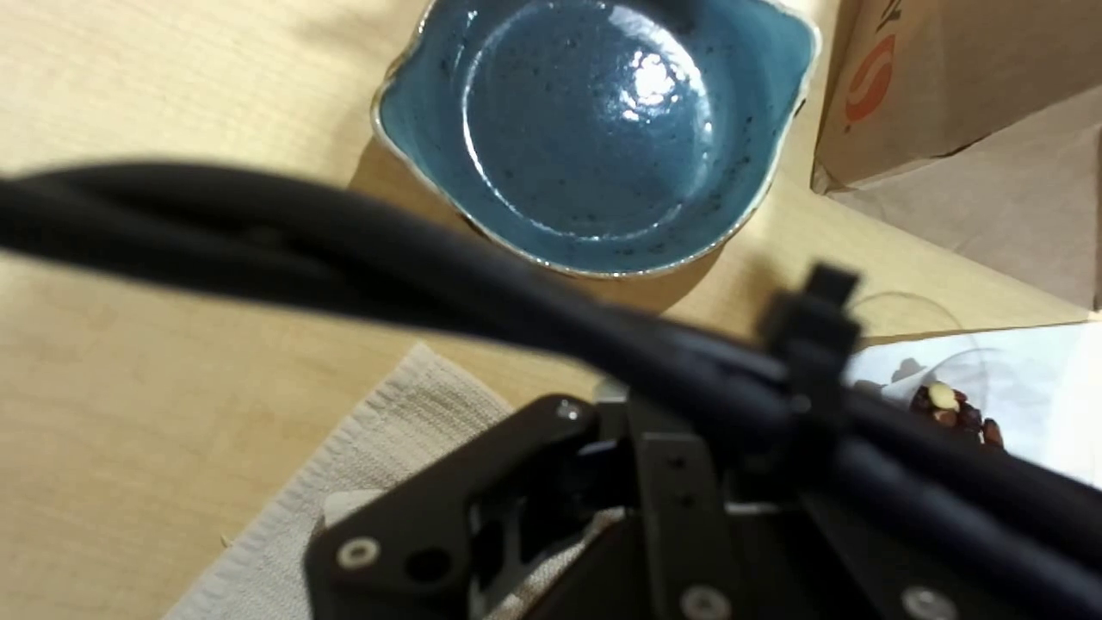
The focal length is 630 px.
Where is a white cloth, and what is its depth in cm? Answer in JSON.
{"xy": [430, 407], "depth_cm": 29.3}
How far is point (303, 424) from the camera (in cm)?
29.5
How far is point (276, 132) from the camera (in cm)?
31.6
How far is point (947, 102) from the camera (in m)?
0.26
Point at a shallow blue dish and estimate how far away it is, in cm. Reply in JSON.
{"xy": [587, 114], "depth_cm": 33.1}
